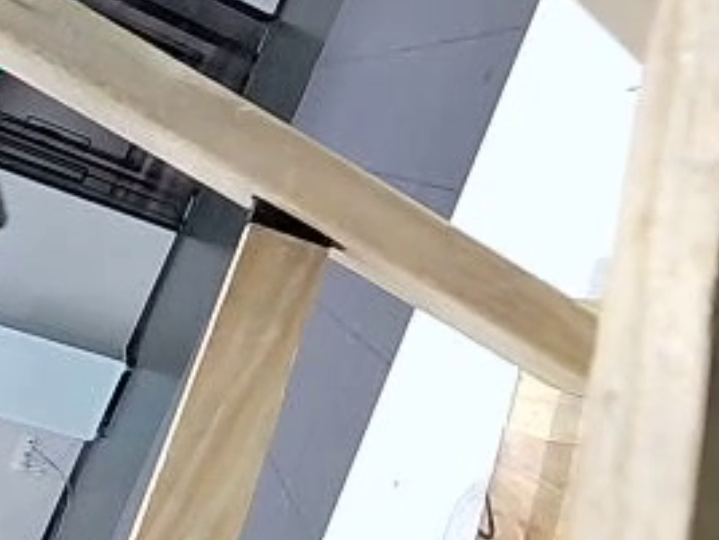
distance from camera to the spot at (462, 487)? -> 39.1 centimetres or so.
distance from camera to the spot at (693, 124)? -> 6.3 centimetres or so.
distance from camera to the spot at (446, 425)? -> 42.1 centimetres or so.
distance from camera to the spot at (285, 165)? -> 18.9 centimetres or so.
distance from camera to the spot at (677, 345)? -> 6.1 centimetres or so.
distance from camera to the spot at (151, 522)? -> 20.0 centimetres or so.
